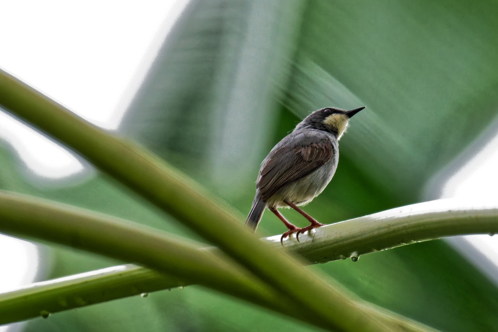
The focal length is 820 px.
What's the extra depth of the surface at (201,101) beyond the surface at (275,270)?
4.8 inches

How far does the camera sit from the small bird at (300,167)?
17.7 inches

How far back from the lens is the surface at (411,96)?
12.7 inches

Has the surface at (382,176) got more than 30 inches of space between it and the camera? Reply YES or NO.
NO

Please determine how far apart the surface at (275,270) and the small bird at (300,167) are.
9.0 inches

